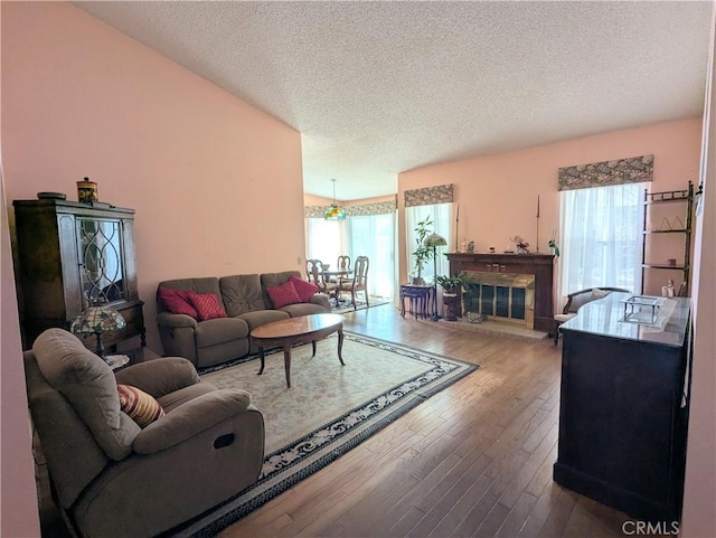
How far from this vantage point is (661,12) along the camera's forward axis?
7.41 feet

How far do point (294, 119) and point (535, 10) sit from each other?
3146 mm

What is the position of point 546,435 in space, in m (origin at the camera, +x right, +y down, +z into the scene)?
(1.27, 1.13, 2.18)

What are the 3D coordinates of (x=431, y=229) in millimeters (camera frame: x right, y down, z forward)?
(1340, -716, 5898)

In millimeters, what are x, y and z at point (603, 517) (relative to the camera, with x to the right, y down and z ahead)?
(1178, 1192, 1548)

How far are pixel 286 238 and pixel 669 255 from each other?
4898 millimetres

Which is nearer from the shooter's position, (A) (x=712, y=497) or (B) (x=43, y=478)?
(A) (x=712, y=497)

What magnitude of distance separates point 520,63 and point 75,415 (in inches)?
155

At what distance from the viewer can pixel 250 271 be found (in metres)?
4.60

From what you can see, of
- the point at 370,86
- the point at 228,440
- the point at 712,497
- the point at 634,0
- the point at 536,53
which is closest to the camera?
the point at 712,497

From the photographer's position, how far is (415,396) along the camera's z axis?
2.75 metres

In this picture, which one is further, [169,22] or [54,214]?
[169,22]

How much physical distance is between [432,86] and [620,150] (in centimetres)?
254

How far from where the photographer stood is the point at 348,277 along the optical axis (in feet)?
25.3

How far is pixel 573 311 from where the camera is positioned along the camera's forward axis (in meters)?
4.14

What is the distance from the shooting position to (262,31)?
2.92m

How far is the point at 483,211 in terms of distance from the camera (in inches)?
206

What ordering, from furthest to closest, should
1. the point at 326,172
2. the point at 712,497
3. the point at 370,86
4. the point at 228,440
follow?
the point at 326,172, the point at 370,86, the point at 228,440, the point at 712,497

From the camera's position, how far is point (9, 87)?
2.61m

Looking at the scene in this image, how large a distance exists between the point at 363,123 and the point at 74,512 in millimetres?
4477

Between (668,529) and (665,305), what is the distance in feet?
4.82

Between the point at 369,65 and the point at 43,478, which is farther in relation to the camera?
the point at 369,65

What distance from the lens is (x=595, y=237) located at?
418 centimetres
